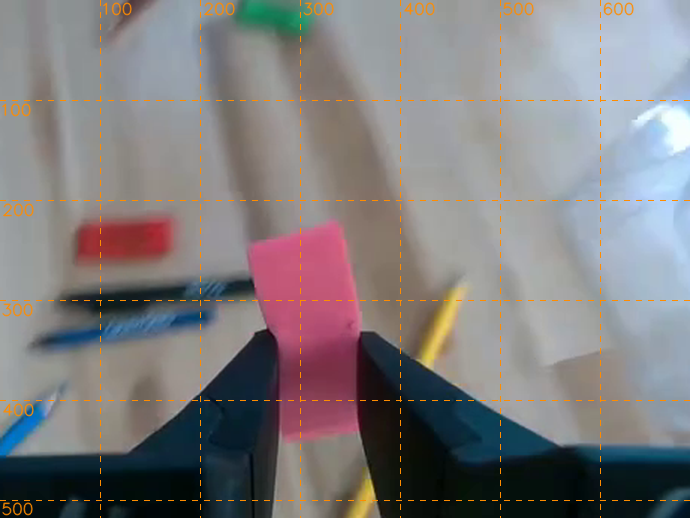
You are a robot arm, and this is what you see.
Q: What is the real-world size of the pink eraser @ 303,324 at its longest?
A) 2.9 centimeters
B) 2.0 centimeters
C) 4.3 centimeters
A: C)
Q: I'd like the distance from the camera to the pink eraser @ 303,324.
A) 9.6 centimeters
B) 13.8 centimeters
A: A)
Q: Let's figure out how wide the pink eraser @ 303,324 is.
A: 1.7 centimeters.
